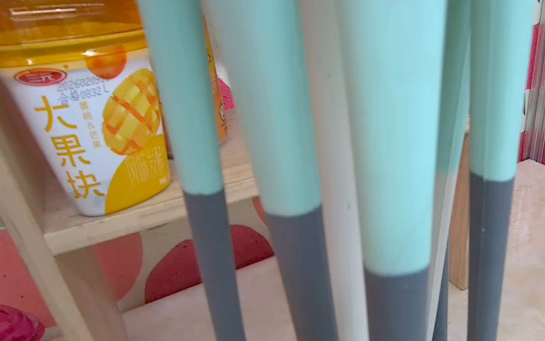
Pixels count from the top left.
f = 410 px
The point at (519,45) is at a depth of 7 centimetres.
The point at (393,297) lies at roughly 7 centimetres from the camera.
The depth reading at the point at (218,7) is 7 centimetres.
